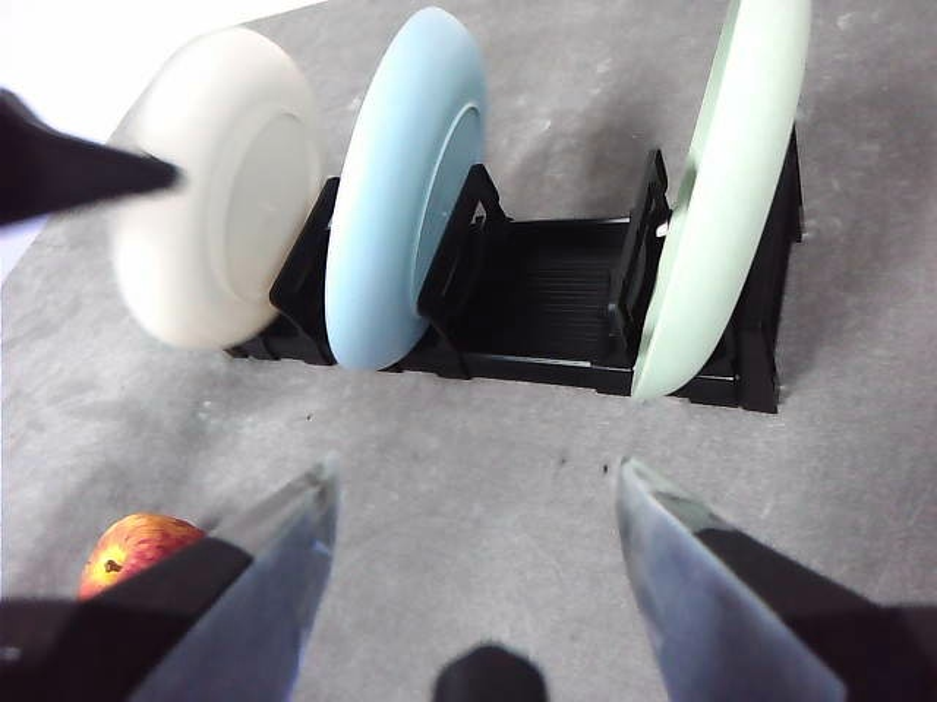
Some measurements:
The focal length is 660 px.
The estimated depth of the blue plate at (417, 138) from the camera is 28.6cm.
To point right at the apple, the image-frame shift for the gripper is down.
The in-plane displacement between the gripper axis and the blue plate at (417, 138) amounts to 2.6cm to the left and 5.4cm up.
